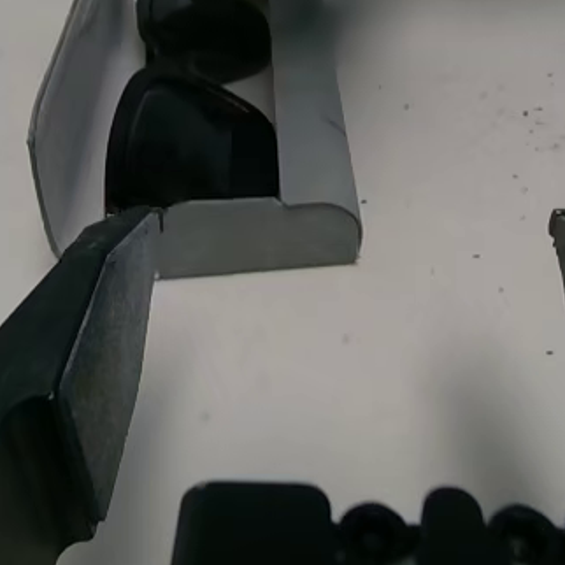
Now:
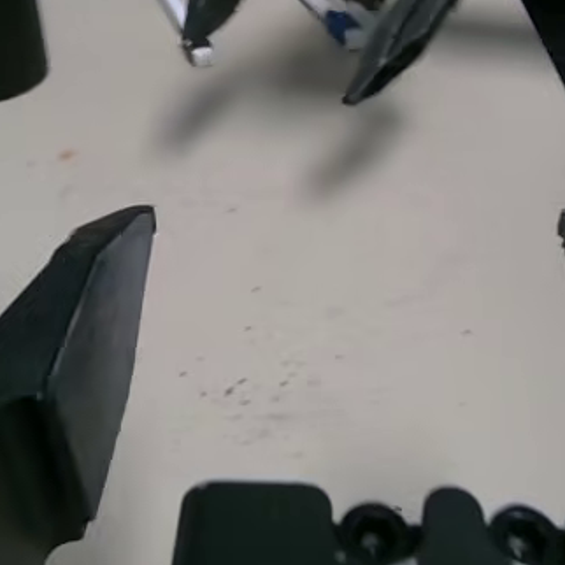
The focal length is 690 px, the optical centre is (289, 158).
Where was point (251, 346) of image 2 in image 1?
[548, 89]
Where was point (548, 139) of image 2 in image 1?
out of view
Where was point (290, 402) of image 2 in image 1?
out of view
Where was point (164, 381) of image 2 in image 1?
[462, 97]
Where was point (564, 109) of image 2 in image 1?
out of view
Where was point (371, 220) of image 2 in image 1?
out of view
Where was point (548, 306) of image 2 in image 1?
out of view
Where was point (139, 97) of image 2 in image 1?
out of view
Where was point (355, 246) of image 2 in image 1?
out of view
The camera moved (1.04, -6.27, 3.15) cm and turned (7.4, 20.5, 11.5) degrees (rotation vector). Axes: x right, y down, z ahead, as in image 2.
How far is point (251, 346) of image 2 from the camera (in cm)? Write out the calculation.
Match in image 1: (548, 89)
Lens distortion: small
Without the rotation = (548, 89) rotated by (-7.4, -20.5, -11.5) degrees = (282, 157)
Disparity in y = 157 − 346 = -189 px
Pixels from centre = 157 − 158 = -1 px
Depth = (focal length × move down − pixels from centre × move ahead) ÷ disparity = (690 × (-6.27) − (-1) × 3.15) ÷ (-189) = (-4326.3 − (-3.15)) ÷ (-189) = -4323.15 ÷ (-189) = 22.9 cm
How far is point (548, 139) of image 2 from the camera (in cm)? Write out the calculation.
Match in image 1: out of view, so can't triangulate
Depth ≈ 32.0 cm
